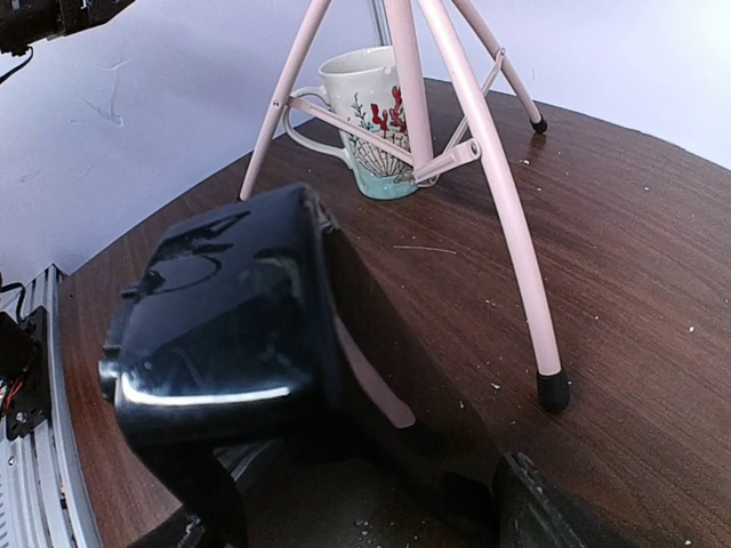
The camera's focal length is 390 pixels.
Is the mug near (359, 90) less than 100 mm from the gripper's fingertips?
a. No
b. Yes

a.

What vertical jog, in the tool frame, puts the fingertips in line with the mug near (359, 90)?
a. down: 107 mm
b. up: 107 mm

b.

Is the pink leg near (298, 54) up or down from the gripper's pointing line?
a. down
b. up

b.

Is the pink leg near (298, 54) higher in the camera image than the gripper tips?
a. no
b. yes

b.

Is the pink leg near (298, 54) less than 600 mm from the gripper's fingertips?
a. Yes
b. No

a.

